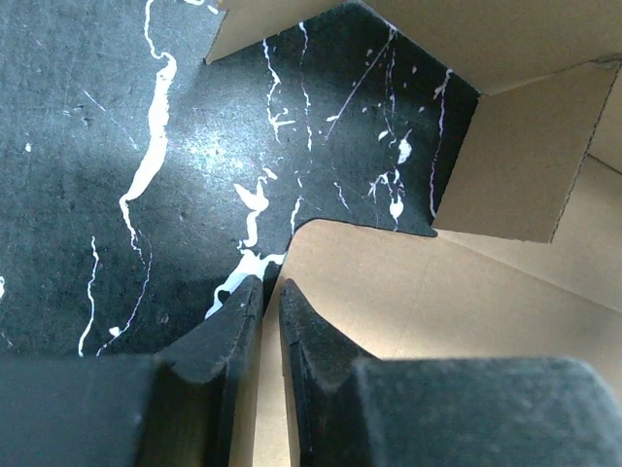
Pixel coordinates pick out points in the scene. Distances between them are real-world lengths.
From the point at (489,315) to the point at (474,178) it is 6.4 centimetres.
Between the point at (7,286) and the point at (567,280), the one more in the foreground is the point at (7,286).
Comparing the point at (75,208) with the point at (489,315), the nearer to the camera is the point at (75,208).
